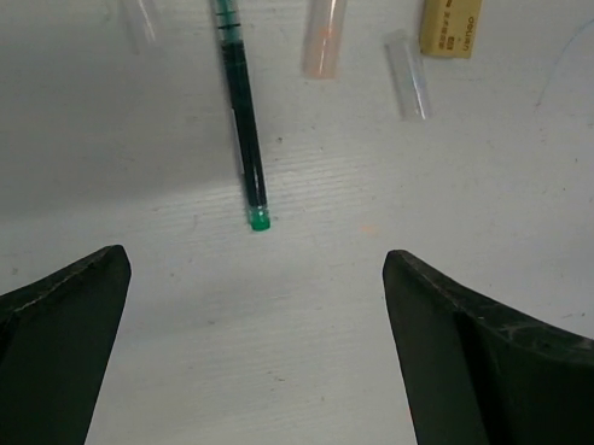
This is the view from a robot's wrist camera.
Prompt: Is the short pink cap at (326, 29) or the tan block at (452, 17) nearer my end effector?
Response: The short pink cap.

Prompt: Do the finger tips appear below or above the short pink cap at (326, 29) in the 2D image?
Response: Below.

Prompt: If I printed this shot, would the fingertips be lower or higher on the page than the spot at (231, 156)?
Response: Lower.

